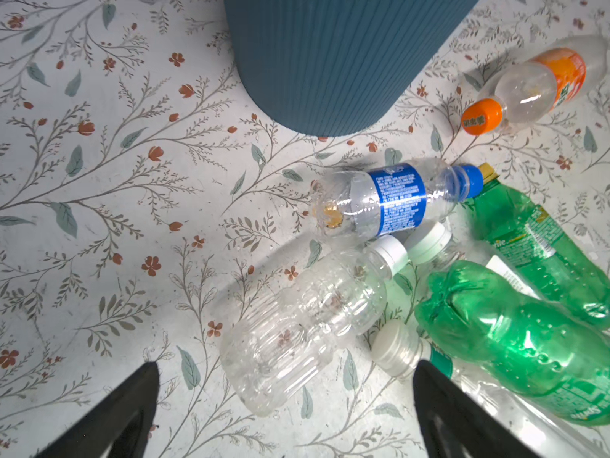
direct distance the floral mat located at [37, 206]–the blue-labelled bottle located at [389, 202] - 32 centimeters
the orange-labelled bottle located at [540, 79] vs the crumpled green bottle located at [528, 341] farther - the orange-labelled bottle
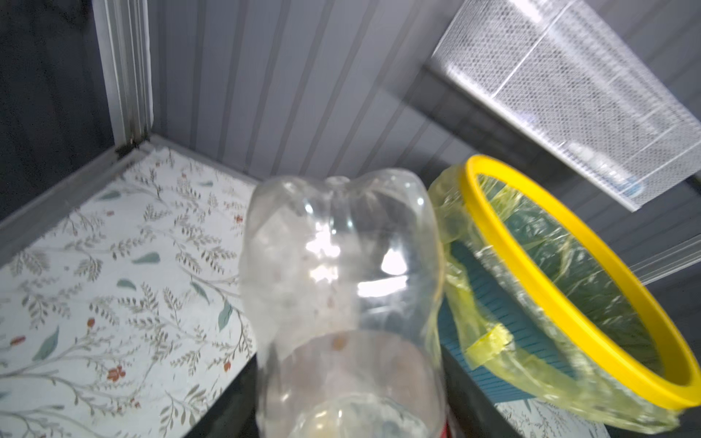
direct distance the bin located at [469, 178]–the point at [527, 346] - 15 centimeters
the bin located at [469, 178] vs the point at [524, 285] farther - the bin located at [469, 178]
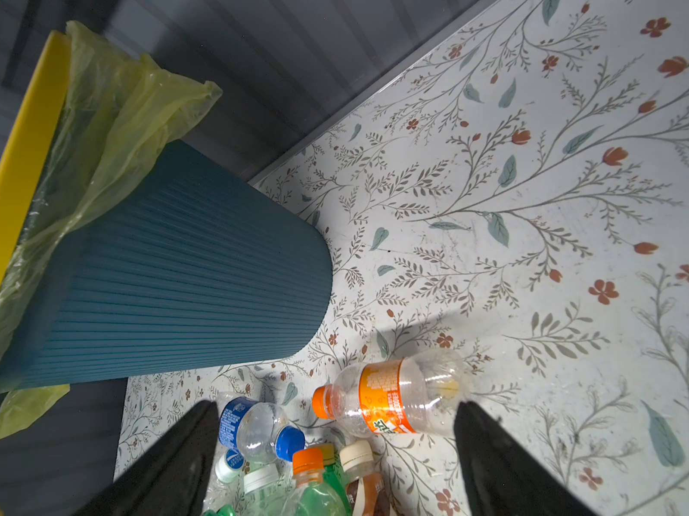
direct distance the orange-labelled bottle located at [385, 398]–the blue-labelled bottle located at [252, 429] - 19 centimeters
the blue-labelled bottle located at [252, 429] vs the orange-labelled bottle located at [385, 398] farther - the blue-labelled bottle
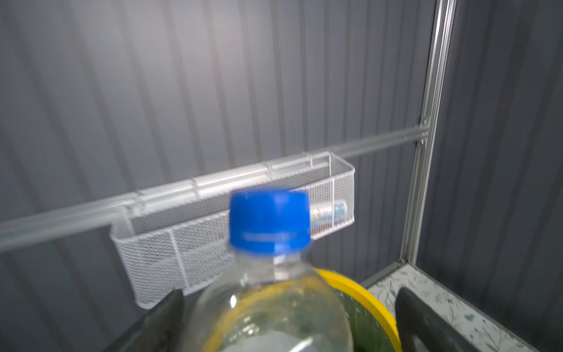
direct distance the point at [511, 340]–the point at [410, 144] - 53 centimeters
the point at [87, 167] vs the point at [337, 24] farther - the point at [337, 24]
